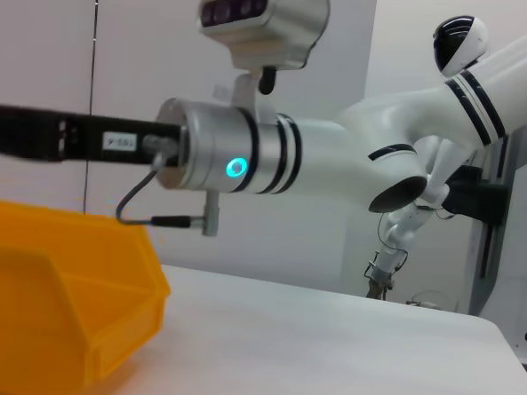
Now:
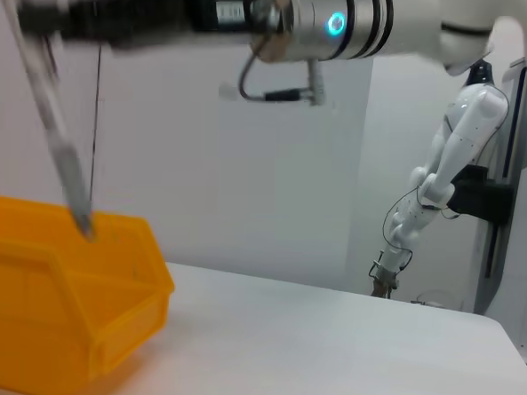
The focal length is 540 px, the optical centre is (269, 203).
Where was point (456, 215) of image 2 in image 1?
[451, 215]
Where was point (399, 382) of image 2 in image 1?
[395, 384]
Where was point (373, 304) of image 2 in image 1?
[366, 306]
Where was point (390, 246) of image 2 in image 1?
[385, 246]
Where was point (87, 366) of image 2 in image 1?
[83, 371]
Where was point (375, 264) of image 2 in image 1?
[370, 265]
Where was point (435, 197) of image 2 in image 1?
[430, 198]
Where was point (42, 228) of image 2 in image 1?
[37, 232]
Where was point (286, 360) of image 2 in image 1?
[282, 363]
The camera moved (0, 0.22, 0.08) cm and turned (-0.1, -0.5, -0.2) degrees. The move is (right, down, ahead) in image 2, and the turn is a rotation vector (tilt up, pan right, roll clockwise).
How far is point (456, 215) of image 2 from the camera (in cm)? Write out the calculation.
Match in image 1: (451, 215)
Lens distortion: small
Corrected for the turn = (451, 215) rotated by (0.1, 0.5, 0.2) degrees = (456, 215)
Parallax in x = 456 − 456 = 0 px, too small to triangulate
Depth ≈ 236.8 cm
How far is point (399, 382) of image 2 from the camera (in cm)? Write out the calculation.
Match in image 1: (395, 384)
Lens distortion: small
Corrected for the turn = (395, 384) rotated by (0.1, 0.5, 0.2) degrees = (399, 384)
Parallax in y = 384 − 382 = 2 px, too small to triangulate
Depth ≈ 50.5 cm
